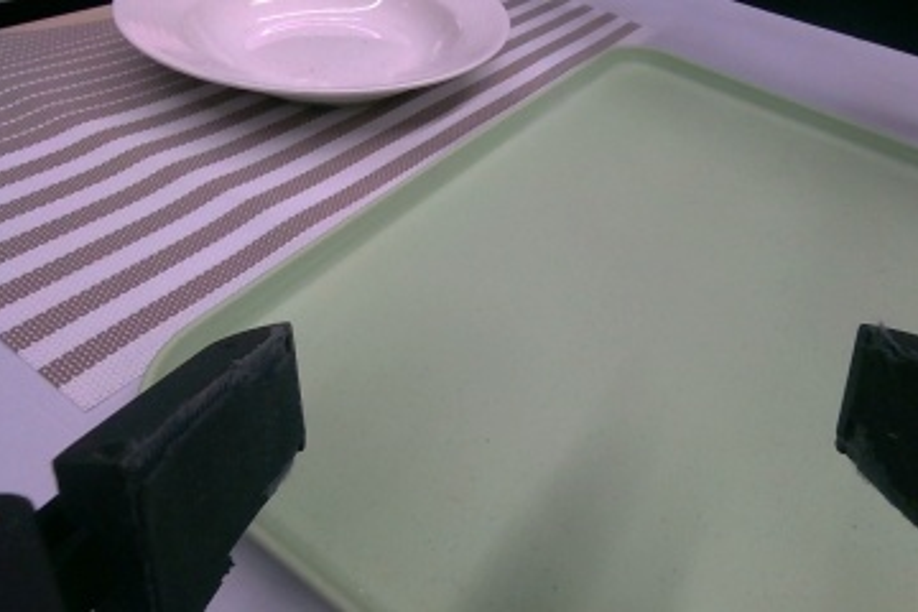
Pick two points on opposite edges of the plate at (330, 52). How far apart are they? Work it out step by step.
Physical size ≈ 17.0 cm
Opposite edges: (144, 51), (495, 51)
Size in the image = 495 − 144 = 351 px
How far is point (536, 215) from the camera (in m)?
0.26
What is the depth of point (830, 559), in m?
0.17
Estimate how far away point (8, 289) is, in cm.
19.9
